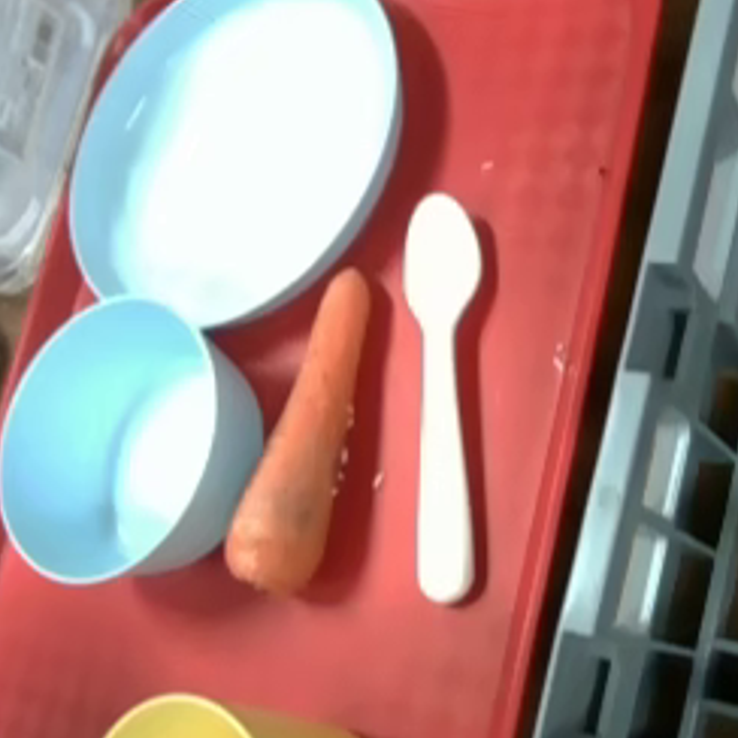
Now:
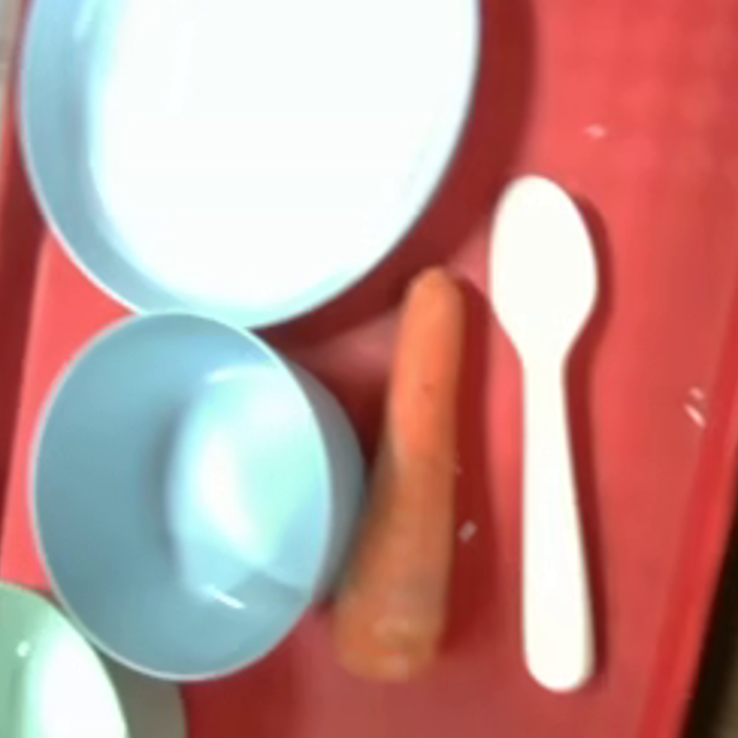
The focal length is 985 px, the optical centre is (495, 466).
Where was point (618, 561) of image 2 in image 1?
[496, 491]
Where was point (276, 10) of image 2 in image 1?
[264, 111]
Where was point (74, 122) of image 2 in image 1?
[110, 201]
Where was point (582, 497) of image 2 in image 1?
[469, 442]
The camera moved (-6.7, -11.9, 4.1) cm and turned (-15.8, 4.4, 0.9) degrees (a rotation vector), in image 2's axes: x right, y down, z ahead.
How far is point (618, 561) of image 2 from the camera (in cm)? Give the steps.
Match in image 1: (496, 491)
Lens distortion: small
Corrected for the turn = (496, 491) rotated by (15.8, -4.4, -0.9) degrees = (417, 214)
Parallax in y = 214 − 561 = -347 px
Pixels from centre = 214 − 466 = -252 px
Depth = (focal length × move down − pixels from centre × move ahead) ÷ parallax = (985 × (-11.9) − (-252) × 4.1) ÷ (-347) = (-11721.5 − (-1033.2)) ÷ (-347) = -10688.3 ÷ (-347) = 30.8 cm
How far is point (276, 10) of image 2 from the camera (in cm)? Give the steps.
Match in image 1: (264, 111)
Lens distortion: small
Corrected for the turn = (264, 111) rotated by (15.8, -4.4, -0.9) degrees = (129, -248)
Parallax in y = -248 − 10 = -258 px
Pixels from centre = -248 − 466 = -714 px
Depth = (focal length × move down − pixels from centre × move ahead) ÷ parallax = (985 × (-11.9) − (-714) × 4.1) ÷ (-258) = (-11721.5 − (-2927.4)) ÷ (-258) = -8794.1 ÷ (-258) = 34.1 cm
